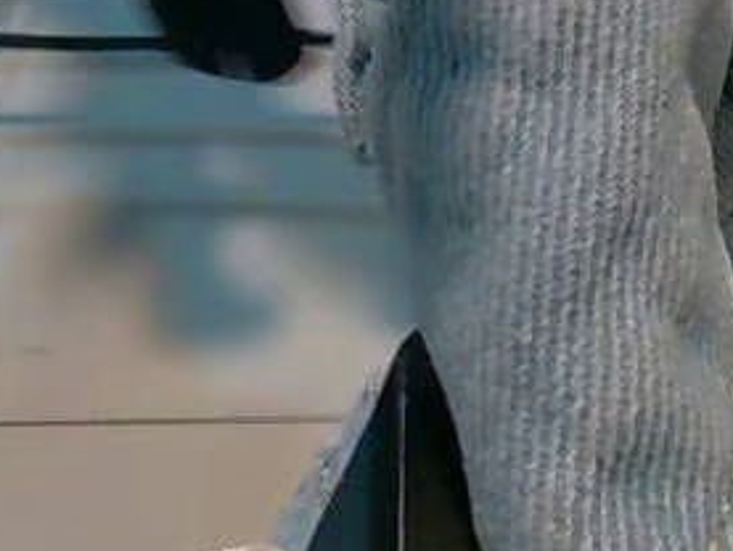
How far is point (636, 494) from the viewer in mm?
62

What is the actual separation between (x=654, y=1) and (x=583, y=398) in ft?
0.081

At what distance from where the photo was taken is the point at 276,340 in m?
0.940

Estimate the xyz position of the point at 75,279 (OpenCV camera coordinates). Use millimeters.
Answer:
(-264, 1, 993)

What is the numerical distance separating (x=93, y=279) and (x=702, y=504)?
966mm

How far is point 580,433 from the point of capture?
62mm

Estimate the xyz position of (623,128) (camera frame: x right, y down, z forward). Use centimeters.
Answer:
(1.5, -0.9, 6.3)

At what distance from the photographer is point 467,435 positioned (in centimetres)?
6.8

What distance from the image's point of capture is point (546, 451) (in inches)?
2.49

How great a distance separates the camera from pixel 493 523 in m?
0.066

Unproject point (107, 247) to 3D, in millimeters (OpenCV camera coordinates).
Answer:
(-239, -28, 1006)

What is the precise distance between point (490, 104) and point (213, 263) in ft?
3.055

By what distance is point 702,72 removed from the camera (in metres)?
0.071

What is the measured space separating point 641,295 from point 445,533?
0.76 inches

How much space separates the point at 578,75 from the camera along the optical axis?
0.206 ft

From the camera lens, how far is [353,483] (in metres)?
0.076
